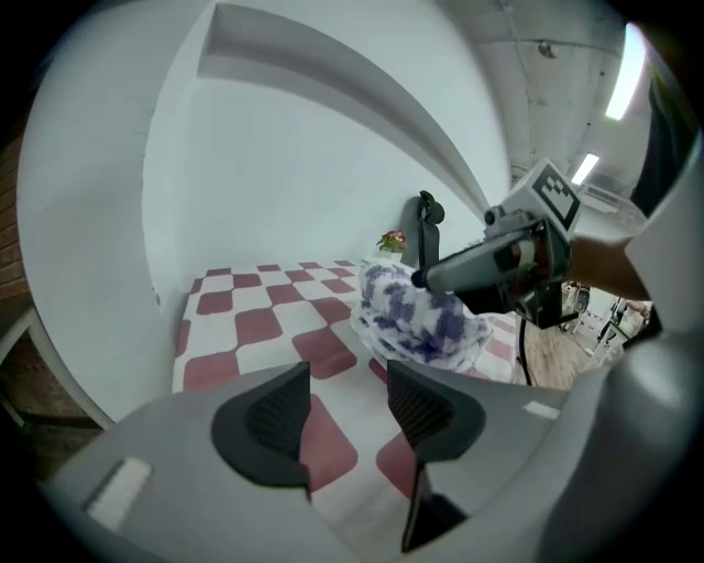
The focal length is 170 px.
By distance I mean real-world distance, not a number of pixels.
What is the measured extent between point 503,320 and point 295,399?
0.537 metres

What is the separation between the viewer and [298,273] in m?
0.457

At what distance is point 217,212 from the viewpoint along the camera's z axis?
0.378m

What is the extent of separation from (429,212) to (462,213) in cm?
107.9

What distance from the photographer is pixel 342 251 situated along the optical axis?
0.718 meters

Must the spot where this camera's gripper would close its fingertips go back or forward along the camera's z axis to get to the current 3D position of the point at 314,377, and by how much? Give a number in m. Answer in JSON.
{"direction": "forward", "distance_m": 0.058}

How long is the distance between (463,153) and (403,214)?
0.646 metres

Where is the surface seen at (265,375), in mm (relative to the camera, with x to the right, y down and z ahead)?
(-43, 47, 70)

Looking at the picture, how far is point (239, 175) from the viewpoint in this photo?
376mm

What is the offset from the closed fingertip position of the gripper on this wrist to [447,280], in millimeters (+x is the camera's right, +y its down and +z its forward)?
(73, -53, 21)

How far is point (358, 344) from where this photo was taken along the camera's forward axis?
231mm

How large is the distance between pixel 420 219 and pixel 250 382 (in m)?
0.865

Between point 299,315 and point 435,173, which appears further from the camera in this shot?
point 435,173

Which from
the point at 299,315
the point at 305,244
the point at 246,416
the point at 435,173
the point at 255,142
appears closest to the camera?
the point at 246,416

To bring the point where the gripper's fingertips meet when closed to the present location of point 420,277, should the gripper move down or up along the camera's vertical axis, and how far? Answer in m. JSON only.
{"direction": "up", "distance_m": 0.057}

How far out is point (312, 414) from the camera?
5.09 inches

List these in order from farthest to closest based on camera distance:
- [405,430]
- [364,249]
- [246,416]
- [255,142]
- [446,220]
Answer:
[446,220] → [364,249] → [255,142] → [405,430] → [246,416]

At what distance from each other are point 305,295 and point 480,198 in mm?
2233

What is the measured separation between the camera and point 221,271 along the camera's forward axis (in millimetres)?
379

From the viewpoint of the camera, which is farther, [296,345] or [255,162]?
[255,162]

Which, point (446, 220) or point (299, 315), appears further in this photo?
point (446, 220)

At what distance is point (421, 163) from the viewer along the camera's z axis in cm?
82.6

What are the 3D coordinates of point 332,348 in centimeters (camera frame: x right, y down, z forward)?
(-2.7, 9.3, 21.8)

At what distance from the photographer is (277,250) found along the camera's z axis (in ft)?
1.766

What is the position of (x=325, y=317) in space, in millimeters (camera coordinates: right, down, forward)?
(-48, 64, 283)

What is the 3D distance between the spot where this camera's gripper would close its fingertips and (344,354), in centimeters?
11.1

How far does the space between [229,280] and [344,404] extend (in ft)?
1.201
